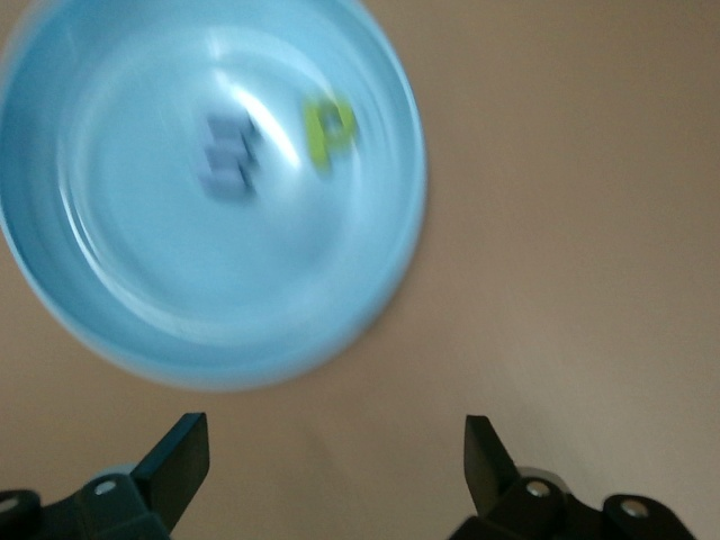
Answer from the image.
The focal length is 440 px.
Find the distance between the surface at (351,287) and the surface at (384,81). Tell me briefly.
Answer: A string stretched from the surface at (351,287) to the surface at (384,81) would measure 3.8 inches.
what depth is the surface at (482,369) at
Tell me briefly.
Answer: The camera is separated from the surface at (482,369) by 9.1 inches.
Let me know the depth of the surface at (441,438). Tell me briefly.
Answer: The surface at (441,438) is at a depth of 9.3 inches.
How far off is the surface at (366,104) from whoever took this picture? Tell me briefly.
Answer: The z-distance from the camera to the surface at (366,104) is 8.2 inches.
